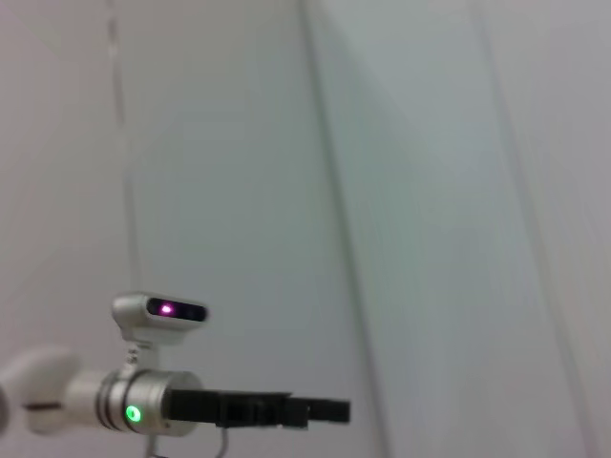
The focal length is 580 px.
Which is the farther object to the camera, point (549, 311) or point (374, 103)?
point (374, 103)

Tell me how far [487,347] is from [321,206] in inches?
14.76

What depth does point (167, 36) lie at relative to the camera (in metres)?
0.910

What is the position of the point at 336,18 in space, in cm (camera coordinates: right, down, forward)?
(3.9, -33.5, 91.8)

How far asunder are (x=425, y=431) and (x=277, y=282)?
0.987 feet

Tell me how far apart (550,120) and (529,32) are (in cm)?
9.2

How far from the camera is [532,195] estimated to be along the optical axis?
1.980 ft

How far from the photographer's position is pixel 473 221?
687mm

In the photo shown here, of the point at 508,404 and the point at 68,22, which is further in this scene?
the point at 68,22

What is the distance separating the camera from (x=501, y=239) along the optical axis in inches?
25.50

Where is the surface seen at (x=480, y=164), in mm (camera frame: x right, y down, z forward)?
(194, -76, 667)

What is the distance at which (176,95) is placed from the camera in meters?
0.895

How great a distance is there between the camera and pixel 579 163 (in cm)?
54.8

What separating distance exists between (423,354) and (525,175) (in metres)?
0.299

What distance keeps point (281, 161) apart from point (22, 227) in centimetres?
38.8

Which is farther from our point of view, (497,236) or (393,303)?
(393,303)

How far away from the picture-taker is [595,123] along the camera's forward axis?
529 millimetres

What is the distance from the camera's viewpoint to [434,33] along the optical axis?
715mm

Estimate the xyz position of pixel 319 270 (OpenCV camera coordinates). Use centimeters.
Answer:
(1.2, 6.4, 92.4)

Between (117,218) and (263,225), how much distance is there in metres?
0.214

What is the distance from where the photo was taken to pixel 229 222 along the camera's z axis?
2.899 feet
